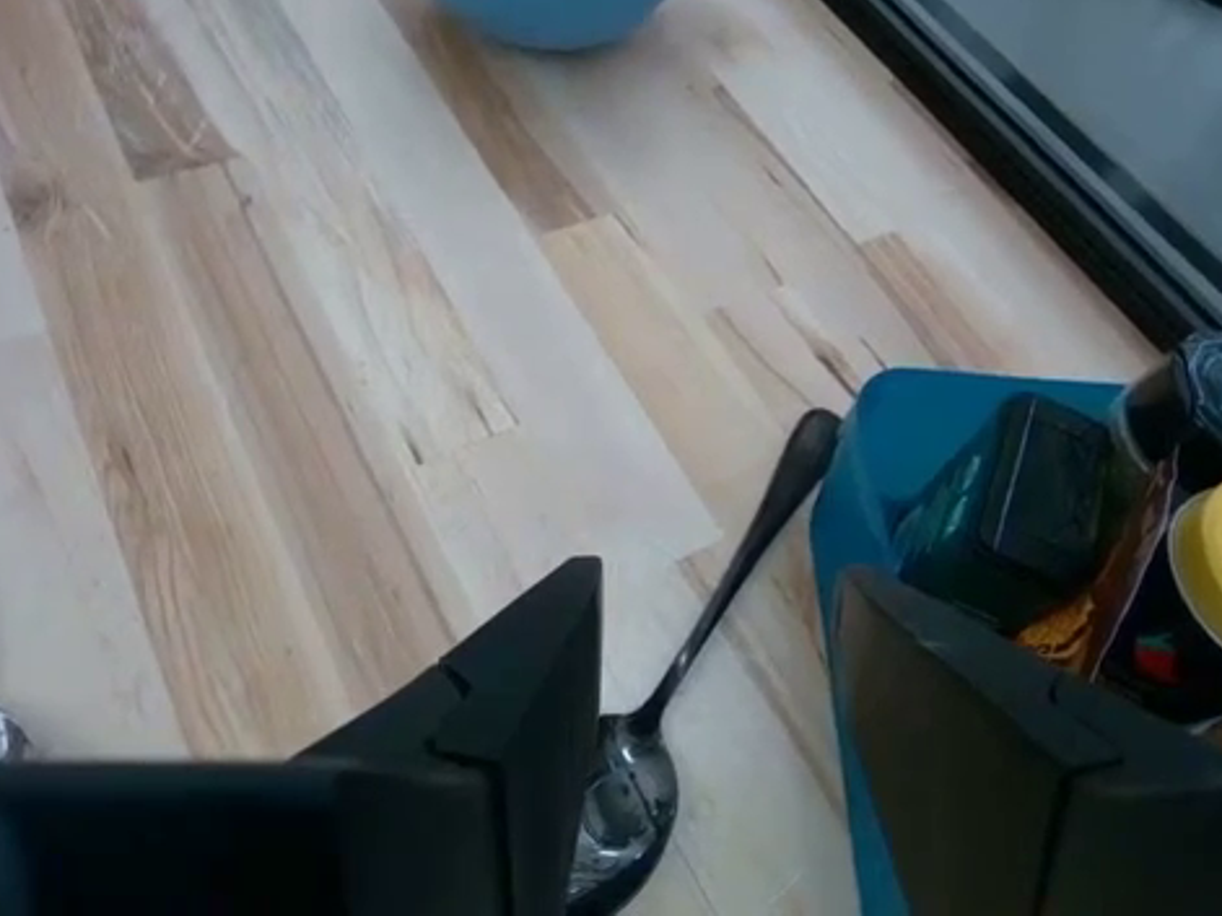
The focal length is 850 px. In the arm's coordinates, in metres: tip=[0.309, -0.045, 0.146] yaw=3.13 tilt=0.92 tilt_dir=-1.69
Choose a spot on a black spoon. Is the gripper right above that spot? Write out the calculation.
Black spoon: pixel (629, 813)
Going straight down, the gripper lands at: (607, 793)
Gap right in the image ≈ 0.006 m
Gap up in the image ≈ -0.005 m
Image right, in the arm's axes = (cos(yaw), sin(yaw)) = (cos(3.13), sin(3.13)) = (-1.000, 0.012)
Image up, in the arm's axes = (-sin(yaw), cos(yaw)) = (-0.012, -1.000)
Move = gap right * image right + gap up * image up = 0.006 * (-1.000, 0.012) + (-0.005) * (-0.012, -1.000) = (-0.006, 0.005) m
Target = tip + move = (0.309, -0.045) + (-0.006, 0.005) = (0.303, -0.040) m
Distance to move = sqrt((-0.006)^2 + 0.005^2) = 0.008 m
Lined up (within 0.02 m)? 0.008 < 0.02, so yes
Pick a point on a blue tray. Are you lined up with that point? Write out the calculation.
Blue tray: pixel (917, 413)
Going straight down, the gripper lands at: (607, 793)
Gap right in the image ≈ 0.092 m
Gap up in the image ≈ 0.110 m
Image right, in the arm's axes = (cos(yaw), sin(yaw)) = (cos(3.13), sin(3.13)) = (-1.000, 0.012)
Image up, in the arm's axes = (-sin(yaw), cos(yaw)) = (-0.012, -1.000)
Move = gap right * image right + gap up * image up = 0.092 * (-1.000, 0.012) + 0.110 * (-0.012, -1.000) = (-0.093, -0.109) m
Target = tip + move = (0.309, -0.045) + (-0.093, -0.109) = (0.216, -0.154) m
Distance to move = sqrt((-0.093)^2 + (-0.109)^2) = 0.143 m
Lined up (within 0.02 m)? 0.143 >= 0.02, so no
